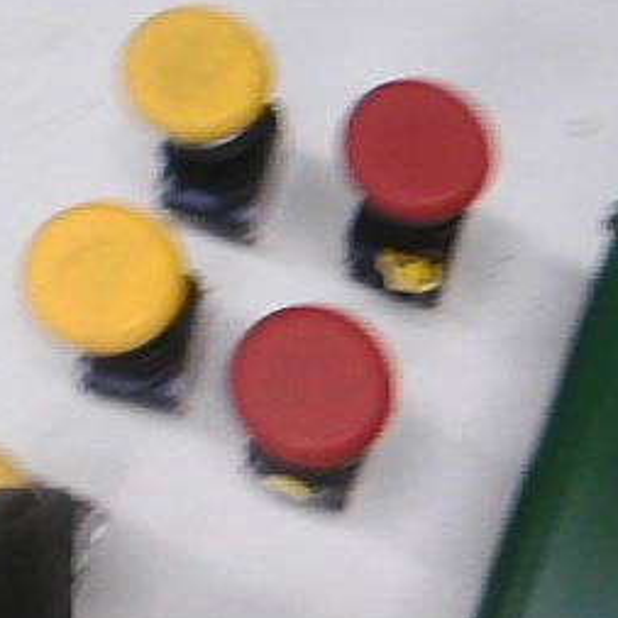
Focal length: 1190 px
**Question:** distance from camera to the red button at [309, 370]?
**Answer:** about 27.1 centimetres

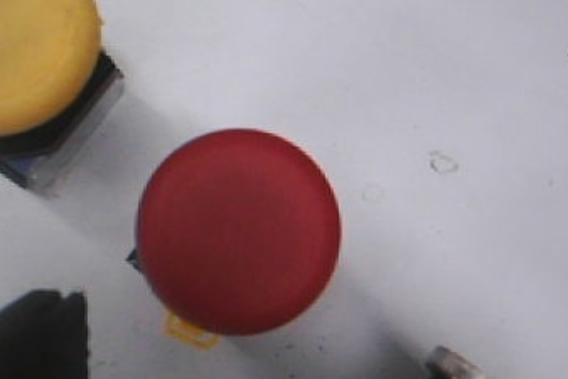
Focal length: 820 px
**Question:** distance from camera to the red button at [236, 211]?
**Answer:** about 15.5 centimetres

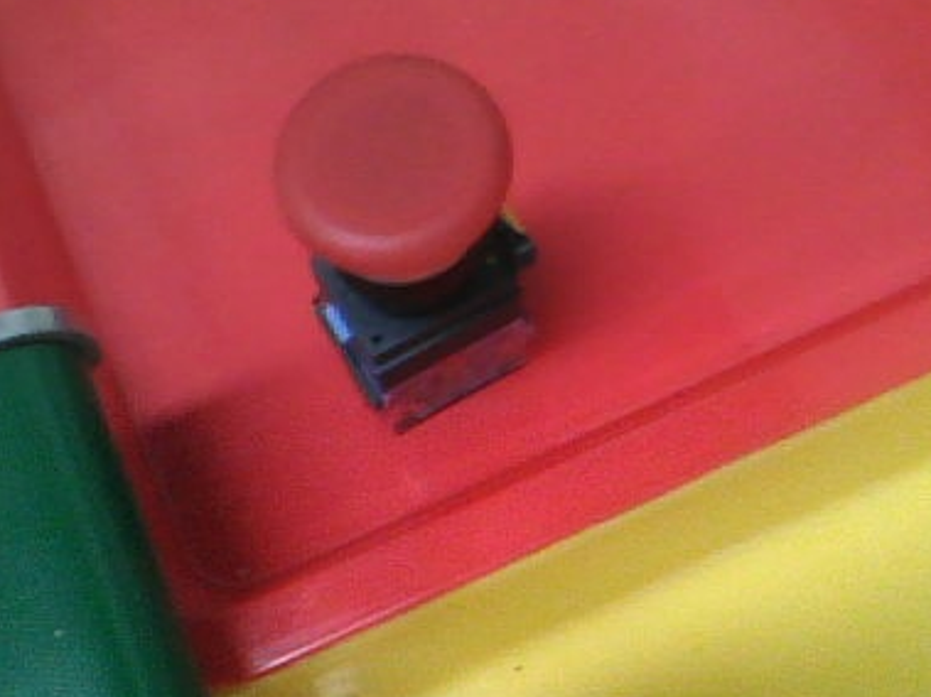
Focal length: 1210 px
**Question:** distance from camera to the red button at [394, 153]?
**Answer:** about 20.0 centimetres

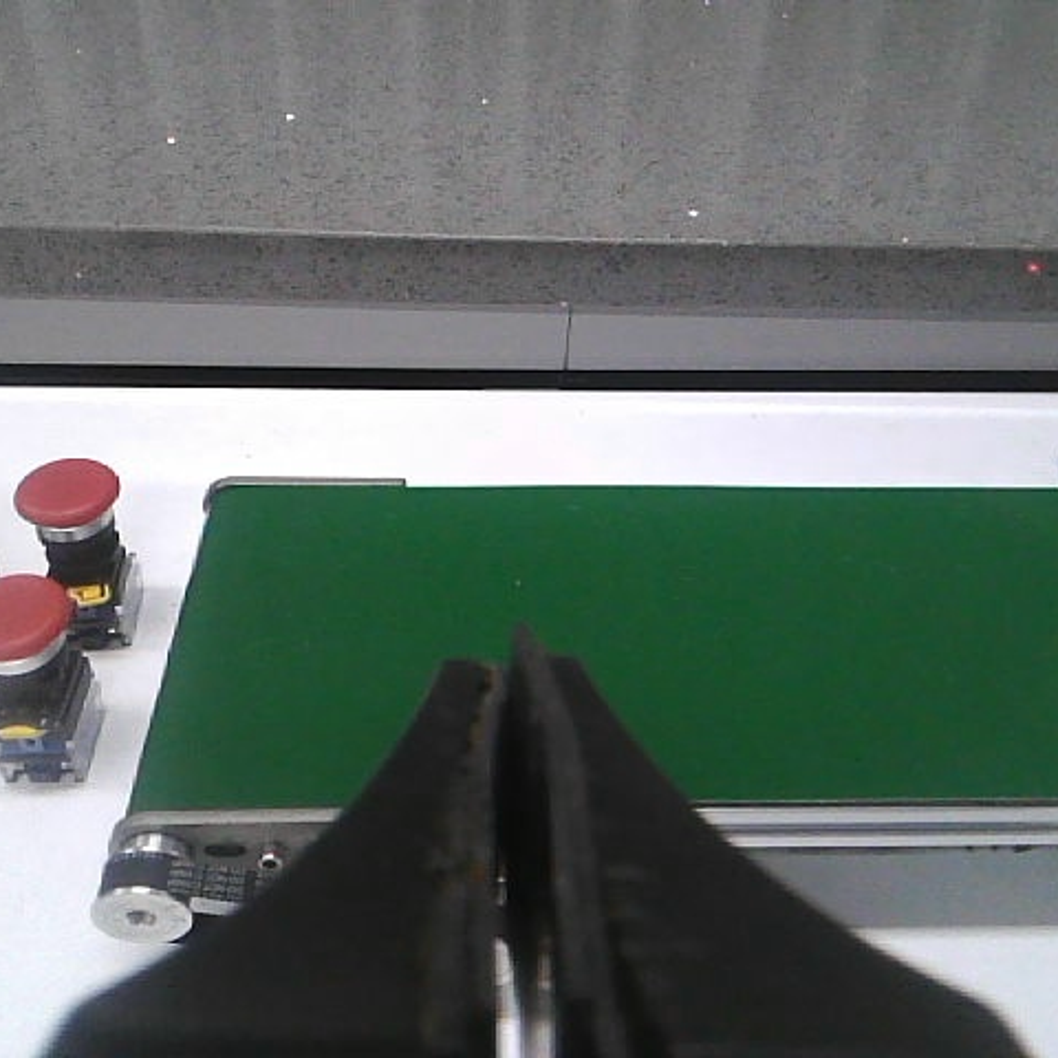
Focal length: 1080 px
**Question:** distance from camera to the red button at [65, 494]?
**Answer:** about 41.6 centimetres

